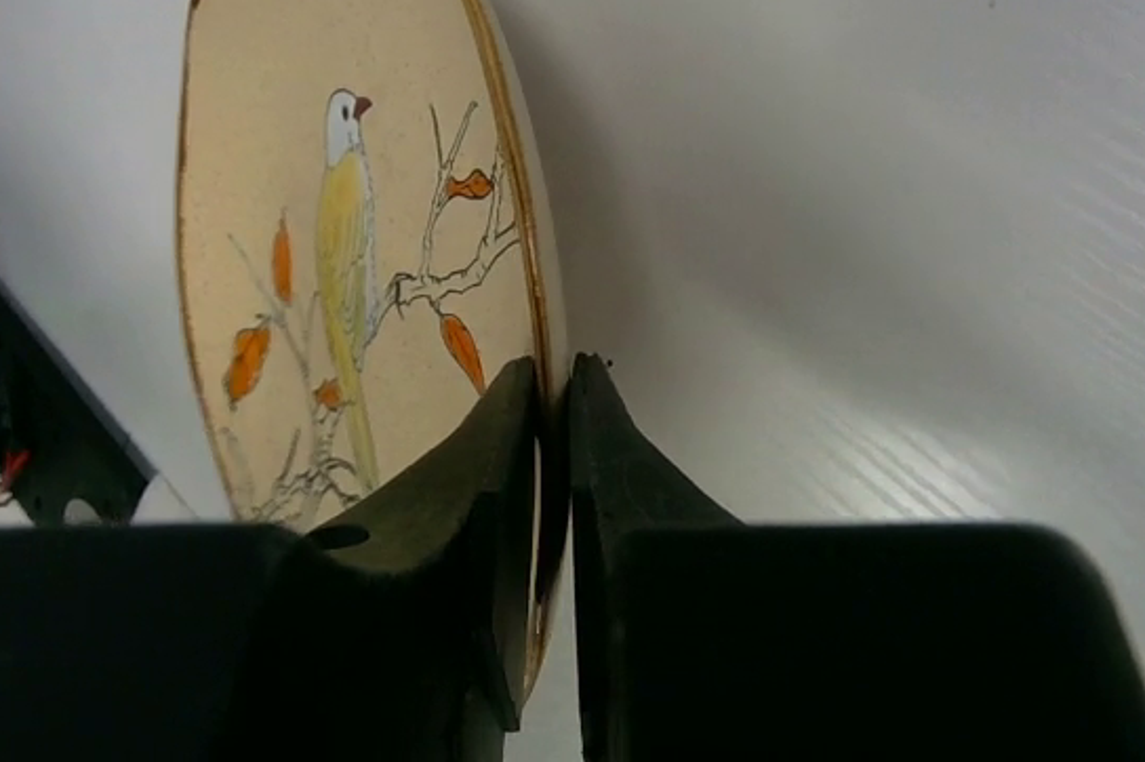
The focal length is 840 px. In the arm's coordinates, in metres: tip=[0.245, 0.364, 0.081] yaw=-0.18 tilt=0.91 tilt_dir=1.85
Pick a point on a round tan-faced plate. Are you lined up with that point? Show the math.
Round tan-faced plate: at (365, 241)
Going straight down, the gripper lands at: (659, 340)
Offset right in the picture ≈ -0.074 m
Offset up in the picture ≈ 0.022 m
Picture right, in the arm's axes = (cos(yaw), sin(yaw)) = (cos(-0.18), sin(-0.18)) = (0.984, -0.179)
Picture up, in the arm's axes = (-sin(yaw), cos(yaw)) = (0.179, 0.984)
Move = offset right × picture right + offset up × picture up = -0.074 × (0.984, -0.179) + 0.022 × (0.179, 0.984) = (-0.069, 0.035) m
Goal = tip + move = (0.245, 0.364) + (-0.069, 0.035) = (0.176, 0.399) m
Distance to move = √((-0.069)² + 0.035²) = 0.077 m
Lined up (within 0.02 m)? 0.077 ≥ 0.02, so no
